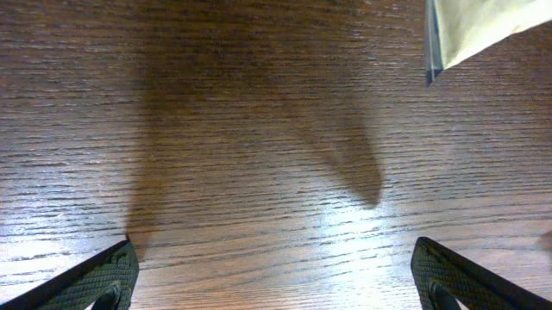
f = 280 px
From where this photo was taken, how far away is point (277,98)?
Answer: About 3.2 inches.
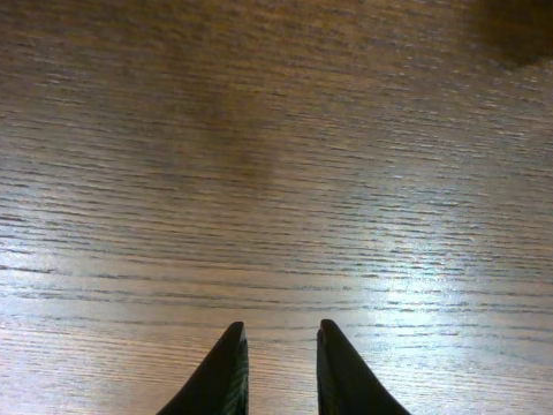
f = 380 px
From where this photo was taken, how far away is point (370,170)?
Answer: About 4.2 inches.
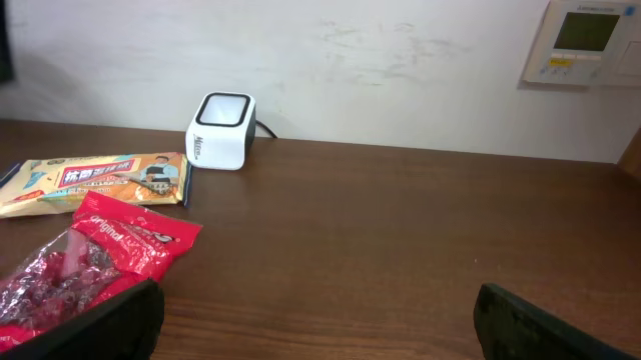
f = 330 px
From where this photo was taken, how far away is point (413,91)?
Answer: About 23.5 inches.
